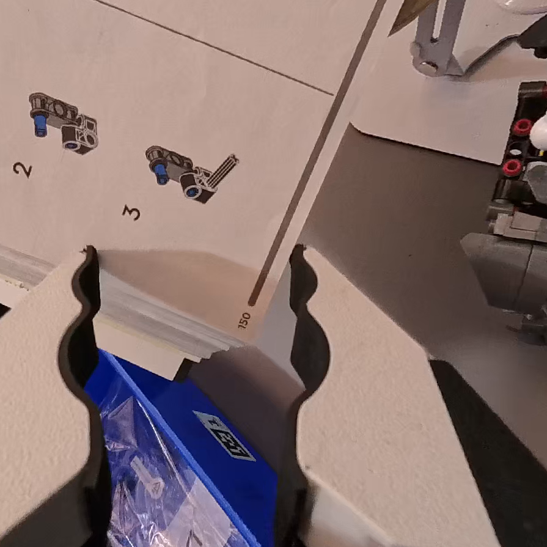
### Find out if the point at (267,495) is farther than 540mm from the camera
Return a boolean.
false

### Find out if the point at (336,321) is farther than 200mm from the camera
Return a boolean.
false

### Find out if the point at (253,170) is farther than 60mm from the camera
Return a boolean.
true

